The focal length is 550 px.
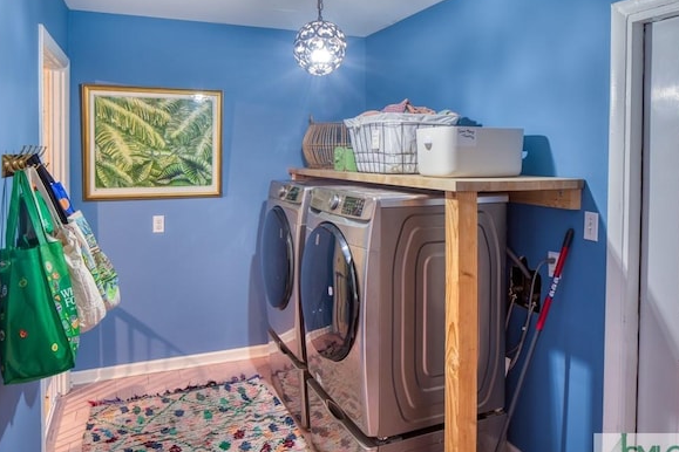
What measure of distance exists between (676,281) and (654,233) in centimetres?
18

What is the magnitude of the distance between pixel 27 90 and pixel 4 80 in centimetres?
39

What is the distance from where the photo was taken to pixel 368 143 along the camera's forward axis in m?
2.53

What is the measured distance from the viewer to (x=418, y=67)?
334 cm

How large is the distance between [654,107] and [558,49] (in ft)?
1.65

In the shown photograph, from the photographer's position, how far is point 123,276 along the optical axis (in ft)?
11.6

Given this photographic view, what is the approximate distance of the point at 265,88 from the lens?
378cm

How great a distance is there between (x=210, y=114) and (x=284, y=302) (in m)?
1.46

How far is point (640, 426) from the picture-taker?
2033 millimetres

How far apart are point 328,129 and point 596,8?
6.04 ft

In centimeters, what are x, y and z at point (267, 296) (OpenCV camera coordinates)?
(-43, 43, 330)

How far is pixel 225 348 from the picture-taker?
384cm

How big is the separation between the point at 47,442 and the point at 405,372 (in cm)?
189

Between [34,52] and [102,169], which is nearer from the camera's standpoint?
[34,52]

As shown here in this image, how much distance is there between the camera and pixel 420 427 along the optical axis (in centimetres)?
221

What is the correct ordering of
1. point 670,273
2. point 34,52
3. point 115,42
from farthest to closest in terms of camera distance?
point 115,42, point 34,52, point 670,273

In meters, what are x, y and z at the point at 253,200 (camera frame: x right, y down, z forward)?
(-0.60, -0.18, 3.82)

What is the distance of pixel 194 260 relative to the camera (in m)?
3.70

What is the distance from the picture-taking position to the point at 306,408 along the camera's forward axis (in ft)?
9.21

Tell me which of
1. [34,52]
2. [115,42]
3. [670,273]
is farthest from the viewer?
[115,42]

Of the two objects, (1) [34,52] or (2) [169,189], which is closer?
(1) [34,52]

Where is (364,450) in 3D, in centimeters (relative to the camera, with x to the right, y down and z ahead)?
(10, 89, 215)

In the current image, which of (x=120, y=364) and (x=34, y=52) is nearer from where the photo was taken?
(x=34, y=52)
